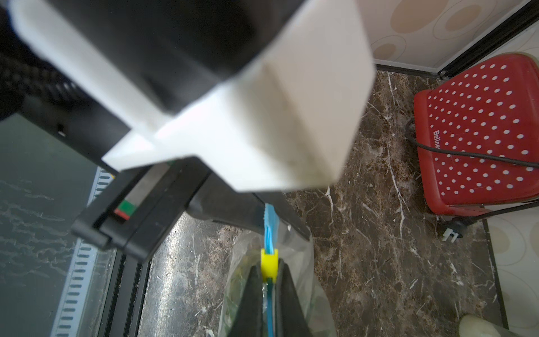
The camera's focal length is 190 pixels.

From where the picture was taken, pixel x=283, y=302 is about 2.7in away.
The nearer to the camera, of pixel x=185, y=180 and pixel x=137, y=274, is pixel x=185, y=180.
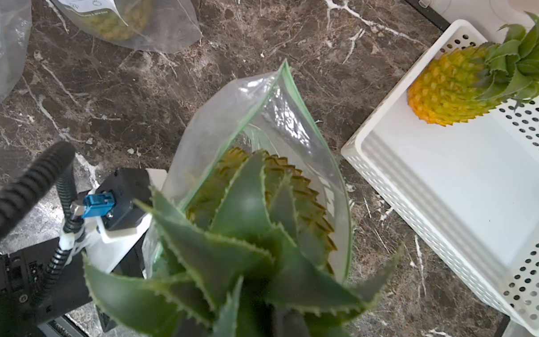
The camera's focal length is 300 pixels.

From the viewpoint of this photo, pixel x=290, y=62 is 19.2in away.
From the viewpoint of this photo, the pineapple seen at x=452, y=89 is 16.6in away.
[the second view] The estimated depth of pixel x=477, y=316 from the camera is 20.9in.
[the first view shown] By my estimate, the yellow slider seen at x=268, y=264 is 3.6in from the camera.
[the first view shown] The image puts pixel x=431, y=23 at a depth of 17.8in.
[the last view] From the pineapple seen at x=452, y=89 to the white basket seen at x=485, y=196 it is 8.1in.
